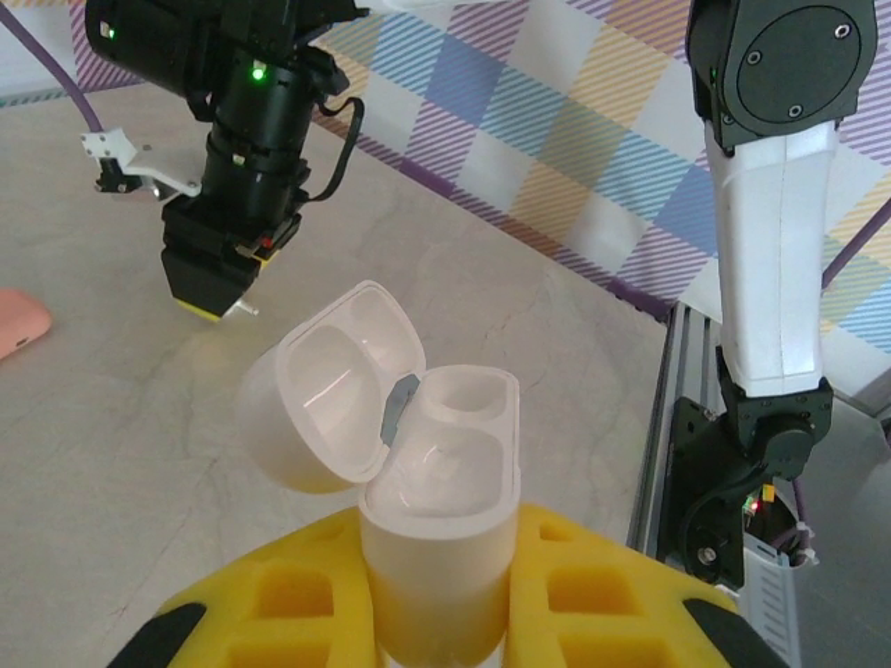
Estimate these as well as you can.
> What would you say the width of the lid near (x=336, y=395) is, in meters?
0.022 m
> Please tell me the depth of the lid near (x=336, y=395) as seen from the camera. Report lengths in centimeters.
7.9 cm
